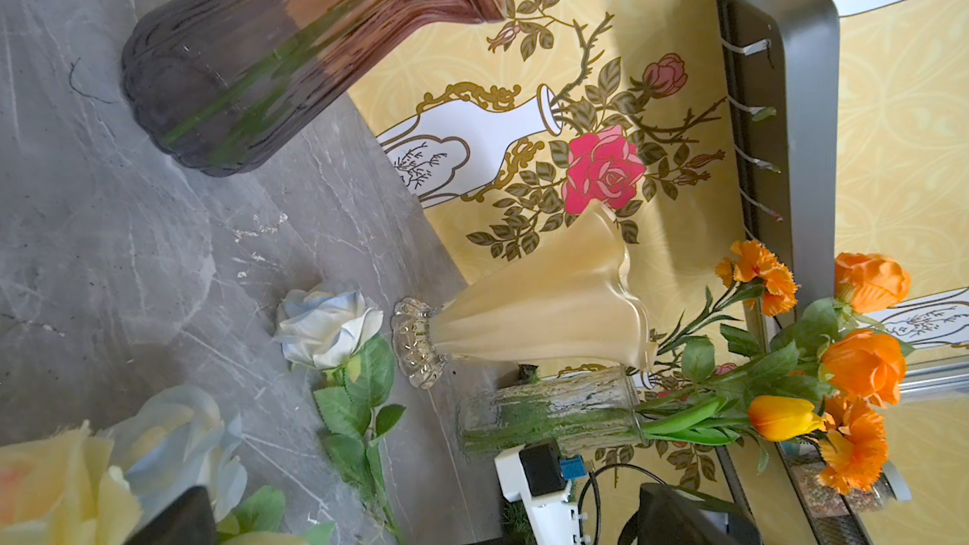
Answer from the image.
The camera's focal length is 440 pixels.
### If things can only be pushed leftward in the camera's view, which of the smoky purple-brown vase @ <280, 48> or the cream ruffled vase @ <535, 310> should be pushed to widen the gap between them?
the smoky purple-brown vase

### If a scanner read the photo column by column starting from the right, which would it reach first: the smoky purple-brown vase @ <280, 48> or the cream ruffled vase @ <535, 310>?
the cream ruffled vase

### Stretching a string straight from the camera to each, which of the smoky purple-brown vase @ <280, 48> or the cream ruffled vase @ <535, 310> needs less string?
the smoky purple-brown vase

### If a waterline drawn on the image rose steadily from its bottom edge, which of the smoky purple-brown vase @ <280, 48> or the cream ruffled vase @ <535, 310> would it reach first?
the cream ruffled vase

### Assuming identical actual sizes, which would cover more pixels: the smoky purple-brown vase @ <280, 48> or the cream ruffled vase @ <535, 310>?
the smoky purple-brown vase

